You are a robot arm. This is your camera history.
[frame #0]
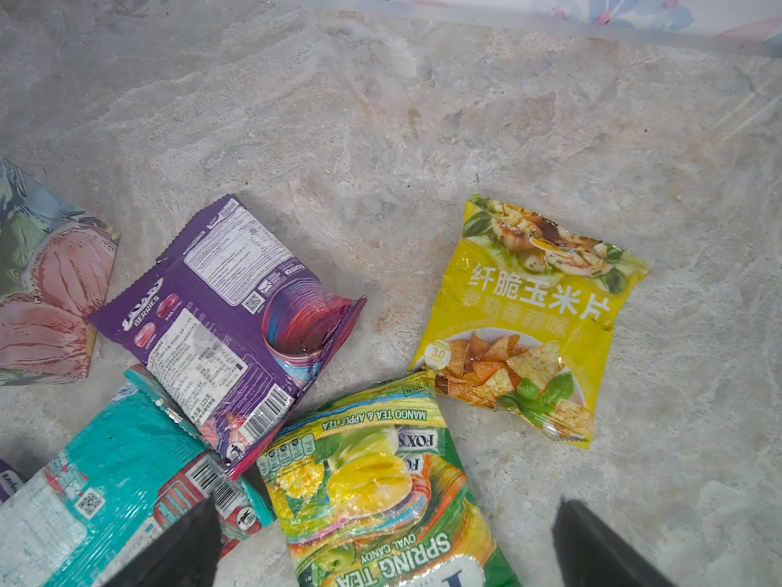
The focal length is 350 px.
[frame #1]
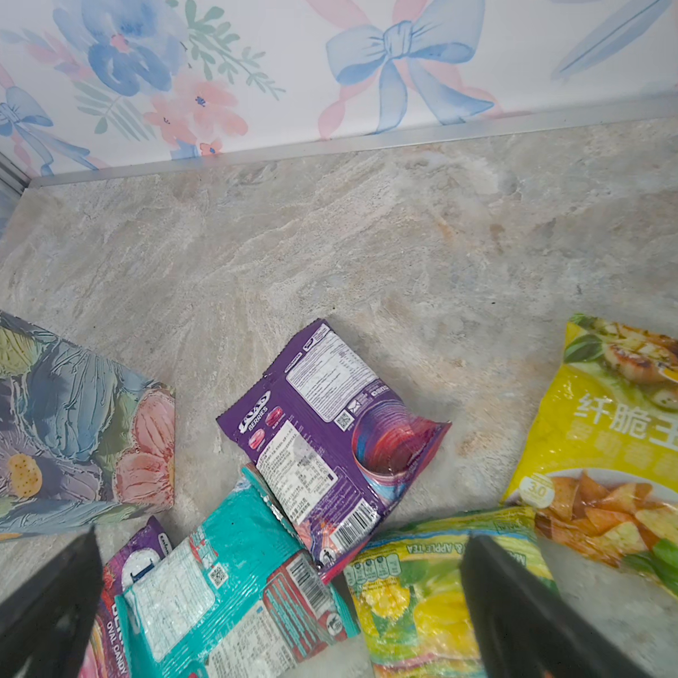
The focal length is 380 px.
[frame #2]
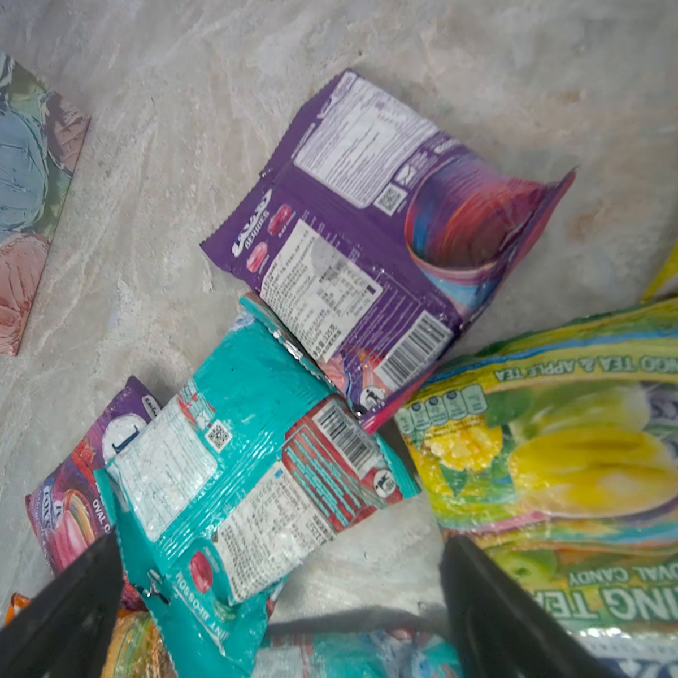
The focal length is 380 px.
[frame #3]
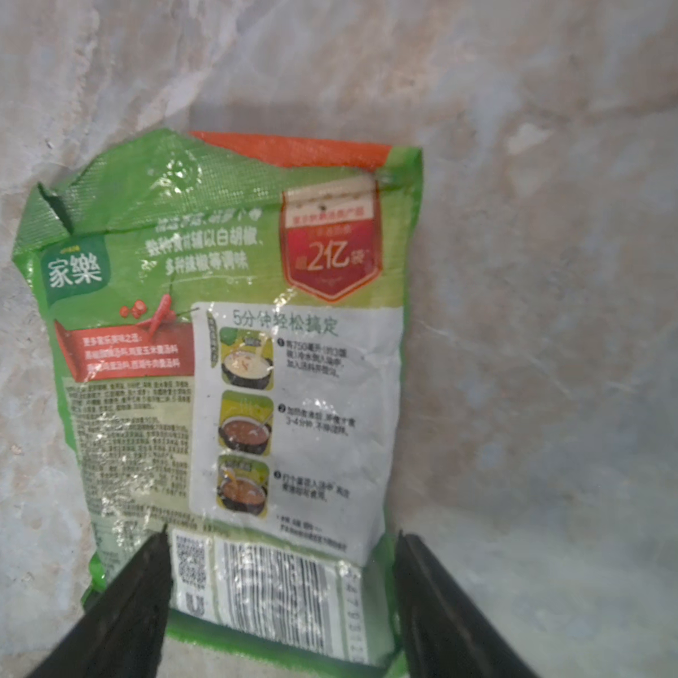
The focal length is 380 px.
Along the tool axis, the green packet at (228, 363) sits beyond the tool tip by 0.9 inches.
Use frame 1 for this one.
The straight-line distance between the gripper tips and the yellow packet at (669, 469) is 9.4 inches.
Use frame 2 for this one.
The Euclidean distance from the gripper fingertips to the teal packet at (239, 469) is 4.1 inches.
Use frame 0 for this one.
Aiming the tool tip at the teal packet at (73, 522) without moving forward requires 7.0 inches to the left and 4.0 inches down.
